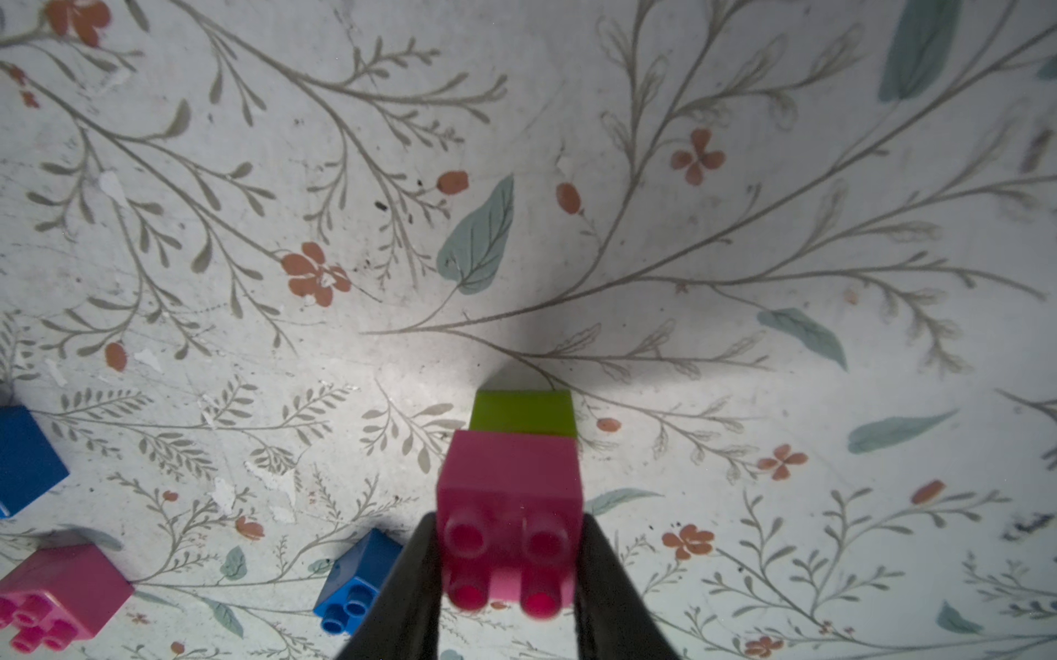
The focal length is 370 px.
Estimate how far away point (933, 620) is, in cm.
15.9
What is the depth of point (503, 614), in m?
0.171
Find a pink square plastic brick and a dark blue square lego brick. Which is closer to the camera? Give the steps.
Pink square plastic brick: at (508, 484), depth: about 8.1 cm
Dark blue square lego brick: at (358, 576), depth: about 13.8 cm
Comparison: 8.1 < 13.8
Closer: pink square plastic brick
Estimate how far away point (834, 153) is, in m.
0.093
